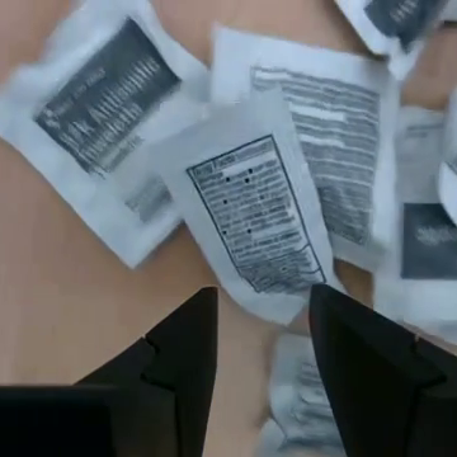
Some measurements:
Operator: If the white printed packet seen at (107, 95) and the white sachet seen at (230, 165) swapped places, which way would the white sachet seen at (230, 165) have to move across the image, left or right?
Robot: left
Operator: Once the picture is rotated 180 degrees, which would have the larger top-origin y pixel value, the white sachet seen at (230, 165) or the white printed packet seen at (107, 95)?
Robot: the white printed packet
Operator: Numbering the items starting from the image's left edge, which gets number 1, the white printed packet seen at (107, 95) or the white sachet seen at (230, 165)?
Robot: the white printed packet
